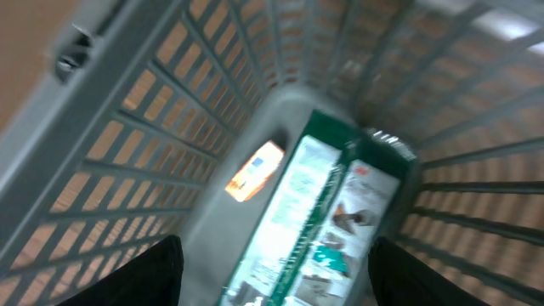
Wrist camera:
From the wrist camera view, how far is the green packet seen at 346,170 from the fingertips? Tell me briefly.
0.262 m in a straight line.

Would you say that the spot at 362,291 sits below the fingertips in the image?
Yes.

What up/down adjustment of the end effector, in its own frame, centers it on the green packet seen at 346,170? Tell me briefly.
Shift 0.097 m down.

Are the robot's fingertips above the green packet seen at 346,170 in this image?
No.

